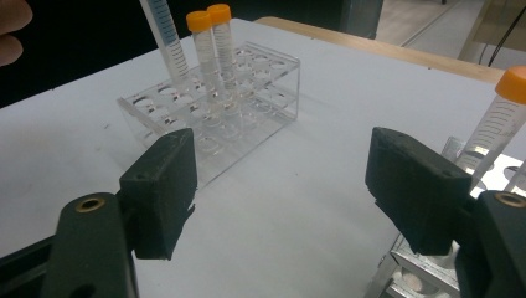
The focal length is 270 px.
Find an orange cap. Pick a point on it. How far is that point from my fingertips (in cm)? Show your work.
Where the fingertips would meet: at (284, 164), depth ≈ 11.2 cm
Orange cap: at (510, 88), depth ≈ 12.7 cm
Ahead = object depth − fingertip depth = 12.7 − 11.2 = 1.5 cm
Right of the fingertips ≈ 10.9 cm
Down from the fingertips ≈ -3.5 cm
Straight-line distance = √(ahead² + right² + down²) = √(1.5² + 10.9² + (-3.5)²) = 11.5 cm
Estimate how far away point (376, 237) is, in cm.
20.5
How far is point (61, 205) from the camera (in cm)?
23.9
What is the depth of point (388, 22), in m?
2.431
